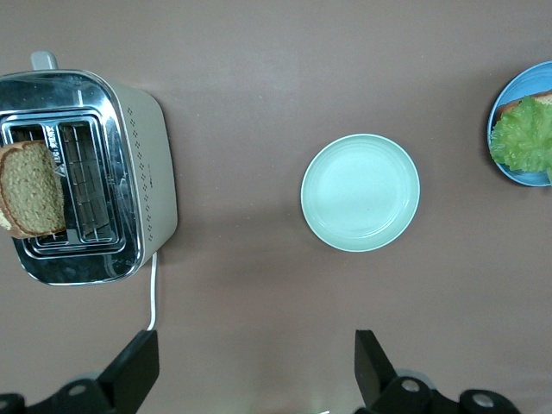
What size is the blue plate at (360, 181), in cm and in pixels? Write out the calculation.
Real size ≈ 19.9 cm
Edges: (301, 192), (419, 192)
Size in the image = 419 − 301 = 118 px
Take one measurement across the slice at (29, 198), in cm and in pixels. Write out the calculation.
Real size ≈ 10.4 cm
Edges: (24, 142), (33, 236)
Size in the image = √((33 − 24)² + (236 − 142)²) = 94 px
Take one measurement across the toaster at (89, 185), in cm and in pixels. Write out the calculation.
Real size ≈ 24.4 cm
Edges: (74, 69), (103, 281)
Size in the image = √((103 − 74)² + (281 − 69)²) = 214 px
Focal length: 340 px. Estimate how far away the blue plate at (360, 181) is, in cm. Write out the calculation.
Distance from the camera = focal length × real size ÷ size in the image = 340 × 19.9 ÷ 118 = 57.3 cm
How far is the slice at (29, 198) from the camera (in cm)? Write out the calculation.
Distance from the camera = focal length × real size ÷ size in the image = 340 × 10.4 ÷ 94 = 37.6 cm
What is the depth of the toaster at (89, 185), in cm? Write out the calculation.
Distance from the camera = focal length × real size ÷ size in the image = 340 × 24.4 ÷ 214 = 38.8 cm
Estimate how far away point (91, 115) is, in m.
0.362
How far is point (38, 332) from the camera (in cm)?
61.1
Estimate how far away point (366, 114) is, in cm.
54.9
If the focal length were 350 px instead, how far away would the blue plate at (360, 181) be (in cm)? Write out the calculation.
Distance from the camera = focal length × real size ÷ size in the image = 350 × 19.9 ÷ 118 = 59.0 cm
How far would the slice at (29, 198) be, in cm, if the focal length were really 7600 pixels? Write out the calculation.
Distance from the camera = focal length × real size ÷ size in the image = 7600 × 10.4 ÷ 94 = 840.9 cm
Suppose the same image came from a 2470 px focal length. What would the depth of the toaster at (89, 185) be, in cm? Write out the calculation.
Distance from the camera = focal length × real size ÷ size in the image = 2470 × 24.4 ÷ 214 = 281.6 cm
